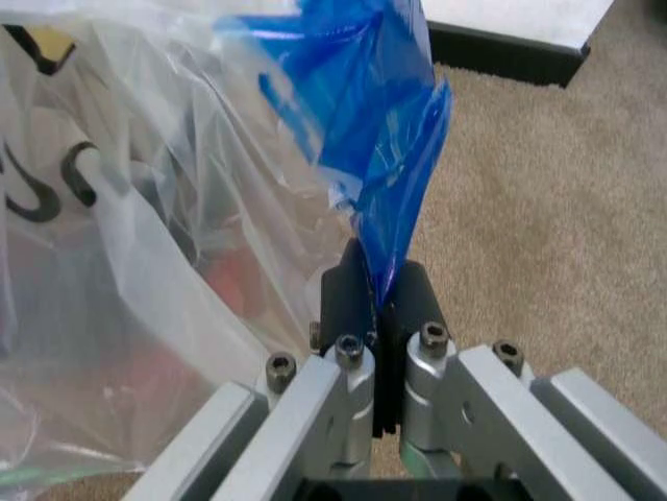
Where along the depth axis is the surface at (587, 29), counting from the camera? 45 centimetres.
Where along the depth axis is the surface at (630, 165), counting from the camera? 49 centimetres.
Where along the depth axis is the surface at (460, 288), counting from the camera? 41 centimetres.
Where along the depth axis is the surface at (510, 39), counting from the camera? 47 centimetres.
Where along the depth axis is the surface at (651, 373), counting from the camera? 40 centimetres.
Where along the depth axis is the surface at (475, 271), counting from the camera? 42 centimetres.
